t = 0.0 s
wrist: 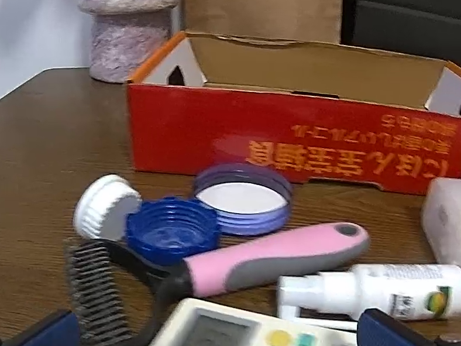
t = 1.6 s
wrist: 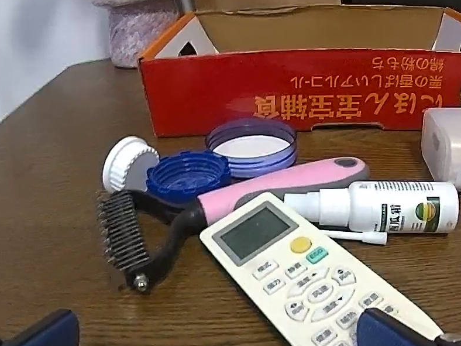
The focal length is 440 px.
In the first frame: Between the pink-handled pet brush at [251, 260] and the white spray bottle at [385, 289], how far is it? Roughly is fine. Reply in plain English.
I get 7 centimetres.
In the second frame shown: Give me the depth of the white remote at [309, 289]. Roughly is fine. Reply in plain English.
Roughly 18 centimetres.
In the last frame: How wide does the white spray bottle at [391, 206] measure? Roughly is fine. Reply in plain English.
Just about 3 centimetres.
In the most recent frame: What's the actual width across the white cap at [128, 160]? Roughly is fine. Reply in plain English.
About 3 centimetres across.
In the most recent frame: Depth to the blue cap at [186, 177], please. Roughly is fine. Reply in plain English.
I'd estimate 27 centimetres.
